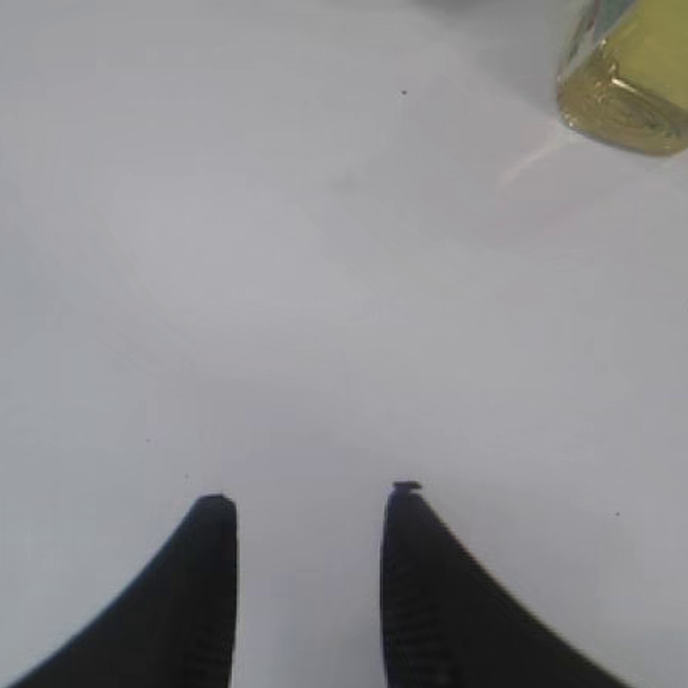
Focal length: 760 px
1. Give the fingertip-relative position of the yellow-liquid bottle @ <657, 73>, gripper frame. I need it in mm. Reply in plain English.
Should be 117 mm to the right, 66 mm up and 172 mm forward.
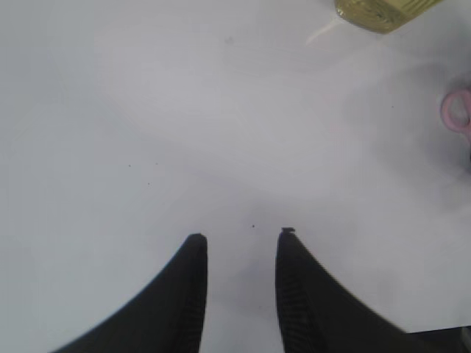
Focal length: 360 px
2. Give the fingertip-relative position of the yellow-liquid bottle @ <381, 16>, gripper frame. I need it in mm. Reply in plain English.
Should be 107 mm to the right, 78 mm up and 197 mm forward.
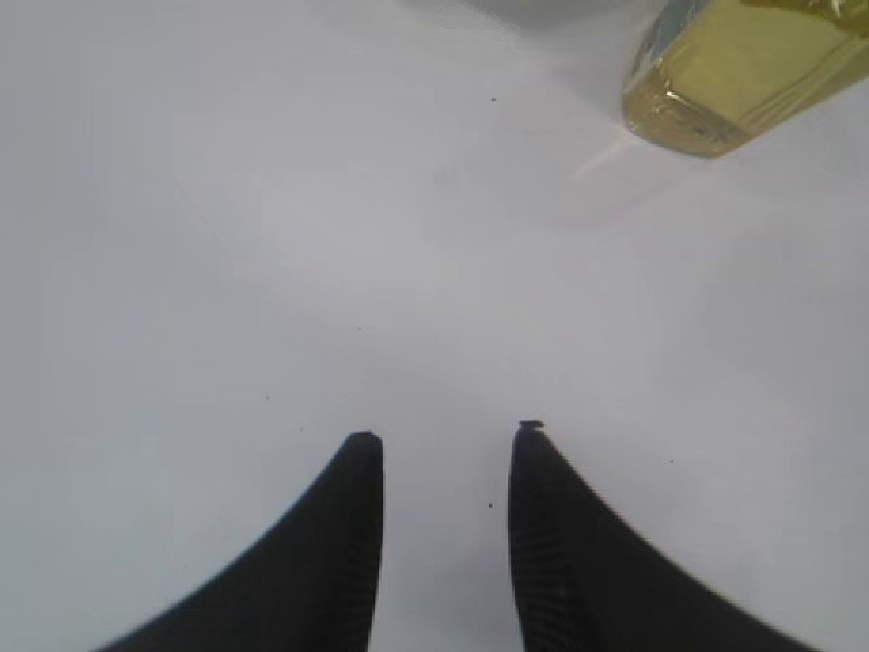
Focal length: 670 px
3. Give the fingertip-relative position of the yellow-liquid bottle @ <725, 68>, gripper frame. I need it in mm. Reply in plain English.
Should be 102 mm to the right, 65 mm up and 158 mm forward.
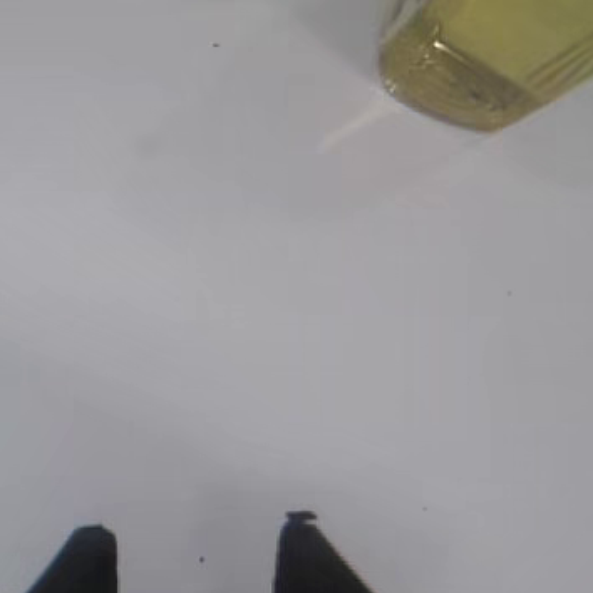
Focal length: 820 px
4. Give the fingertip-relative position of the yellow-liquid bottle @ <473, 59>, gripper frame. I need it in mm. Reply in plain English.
Should be 91 mm to the right, 70 mm up and 187 mm forward.
